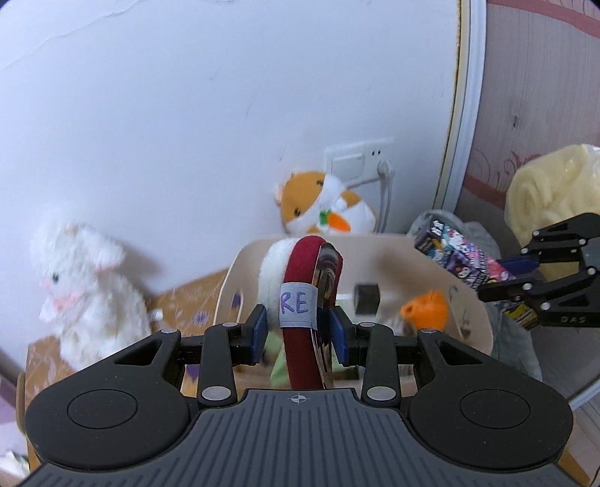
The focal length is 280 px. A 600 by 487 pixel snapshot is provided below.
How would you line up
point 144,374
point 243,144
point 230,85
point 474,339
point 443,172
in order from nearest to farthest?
point 144,374 < point 474,339 < point 230,85 < point 243,144 < point 443,172

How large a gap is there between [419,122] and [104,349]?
0.747m

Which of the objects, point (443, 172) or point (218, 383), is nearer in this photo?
point (218, 383)

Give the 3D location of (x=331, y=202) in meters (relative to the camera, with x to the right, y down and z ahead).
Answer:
(0.046, -0.077, 0.437)

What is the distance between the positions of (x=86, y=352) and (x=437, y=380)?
445 millimetres

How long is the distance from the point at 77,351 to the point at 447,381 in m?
0.453

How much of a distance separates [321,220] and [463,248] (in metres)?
0.264

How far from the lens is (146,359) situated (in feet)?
0.264

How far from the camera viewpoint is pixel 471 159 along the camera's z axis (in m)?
0.646

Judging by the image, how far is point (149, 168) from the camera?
33.0 centimetres

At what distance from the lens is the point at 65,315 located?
261 mm

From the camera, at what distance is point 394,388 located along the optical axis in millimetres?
63

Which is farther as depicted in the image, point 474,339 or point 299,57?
point 299,57

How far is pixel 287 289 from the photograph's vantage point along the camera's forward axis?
12.6 centimetres

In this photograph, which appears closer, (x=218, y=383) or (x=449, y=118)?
(x=218, y=383)

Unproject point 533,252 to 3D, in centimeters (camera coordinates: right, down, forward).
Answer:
(20.3, 0.1, 18.4)

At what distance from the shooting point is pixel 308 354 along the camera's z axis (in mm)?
115

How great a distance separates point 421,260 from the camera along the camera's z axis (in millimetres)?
375

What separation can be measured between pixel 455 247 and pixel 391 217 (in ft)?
1.742

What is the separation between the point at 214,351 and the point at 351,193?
1.367 feet

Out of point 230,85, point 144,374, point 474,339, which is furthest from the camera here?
point 230,85

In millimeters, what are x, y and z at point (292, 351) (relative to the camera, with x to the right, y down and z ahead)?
(-4, 43, 117)

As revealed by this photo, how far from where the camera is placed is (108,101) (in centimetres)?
24.2
